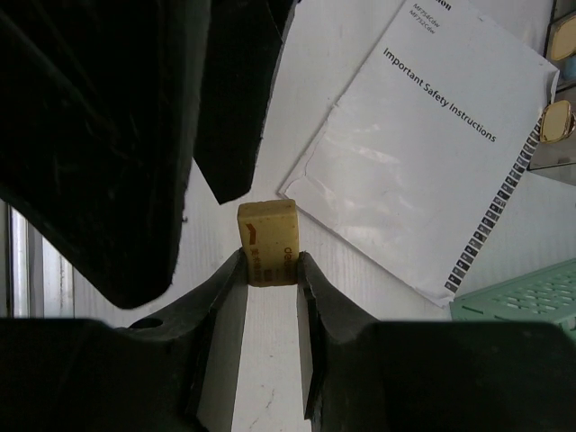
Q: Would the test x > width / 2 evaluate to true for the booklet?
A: Yes
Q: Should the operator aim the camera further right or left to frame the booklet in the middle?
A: Right
